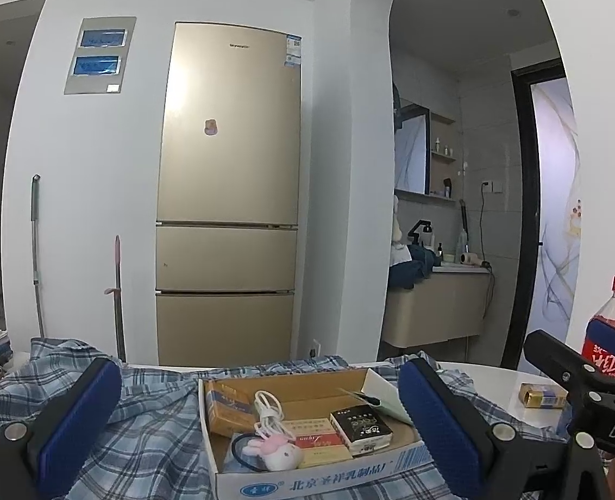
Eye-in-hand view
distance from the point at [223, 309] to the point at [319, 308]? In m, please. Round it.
0.6
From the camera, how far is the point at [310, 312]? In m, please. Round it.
1.8
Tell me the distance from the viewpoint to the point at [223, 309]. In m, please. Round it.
1.2
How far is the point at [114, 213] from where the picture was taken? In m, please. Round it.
1.4
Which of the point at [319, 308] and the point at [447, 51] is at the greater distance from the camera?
point at [447, 51]
